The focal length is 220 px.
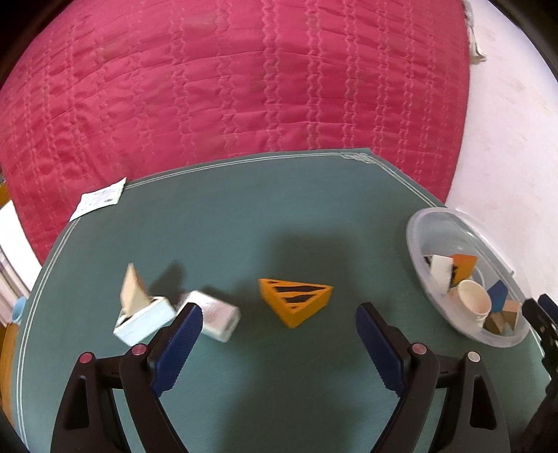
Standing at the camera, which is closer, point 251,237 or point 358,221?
point 251,237

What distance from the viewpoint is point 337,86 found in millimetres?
402

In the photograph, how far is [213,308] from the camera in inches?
6.31

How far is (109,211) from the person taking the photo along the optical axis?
1.046 feet

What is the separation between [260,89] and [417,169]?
0.563 metres

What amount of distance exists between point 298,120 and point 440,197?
2.280 ft

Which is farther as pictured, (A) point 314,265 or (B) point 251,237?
(B) point 251,237

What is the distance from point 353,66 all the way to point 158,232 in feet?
1.819

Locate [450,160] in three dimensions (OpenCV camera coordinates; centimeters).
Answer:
(66.9, -33.2, 59.9)

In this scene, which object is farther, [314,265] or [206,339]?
[314,265]

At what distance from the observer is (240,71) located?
343 millimetres

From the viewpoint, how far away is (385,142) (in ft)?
1.701

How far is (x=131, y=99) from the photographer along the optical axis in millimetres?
305

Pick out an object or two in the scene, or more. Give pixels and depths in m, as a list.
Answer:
- white printed slip (99, 199): 0.346 m
- green mat (244, 216): 0.291 m
- green table (265, 216): 0.291 m
- pink quilted bedspread (227, 80): 0.350 m

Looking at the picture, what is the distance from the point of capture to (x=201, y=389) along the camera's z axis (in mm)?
130

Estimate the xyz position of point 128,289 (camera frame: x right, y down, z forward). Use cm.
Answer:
(-12.5, 3.7, 14.2)

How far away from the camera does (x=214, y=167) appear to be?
1.391 feet

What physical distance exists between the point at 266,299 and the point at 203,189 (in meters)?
0.252
